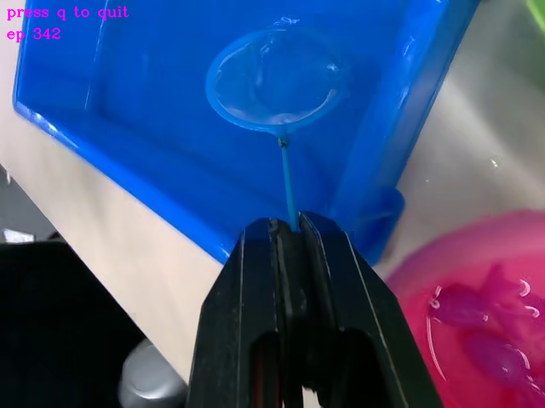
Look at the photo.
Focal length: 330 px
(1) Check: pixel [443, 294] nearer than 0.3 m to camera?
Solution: yes
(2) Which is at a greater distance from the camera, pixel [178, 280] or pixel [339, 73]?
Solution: pixel [178, 280]
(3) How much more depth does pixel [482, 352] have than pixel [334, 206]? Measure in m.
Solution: 0.021 m
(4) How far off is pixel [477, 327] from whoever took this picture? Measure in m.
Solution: 0.144 m
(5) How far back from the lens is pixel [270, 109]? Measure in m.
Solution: 0.162 m
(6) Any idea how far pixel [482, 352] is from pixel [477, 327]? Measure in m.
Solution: 0.011 m
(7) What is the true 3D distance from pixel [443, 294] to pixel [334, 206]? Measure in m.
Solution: 0.073 m
